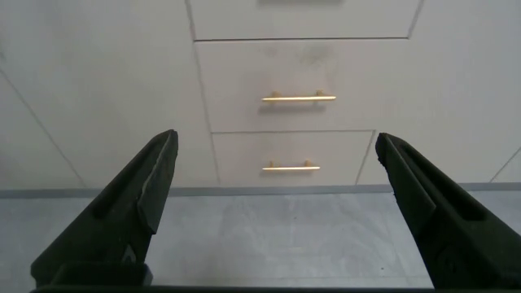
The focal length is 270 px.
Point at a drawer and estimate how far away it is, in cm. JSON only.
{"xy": [334, 150], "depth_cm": 69.3}
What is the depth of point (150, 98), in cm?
56.4
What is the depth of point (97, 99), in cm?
56.3
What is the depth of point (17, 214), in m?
0.768
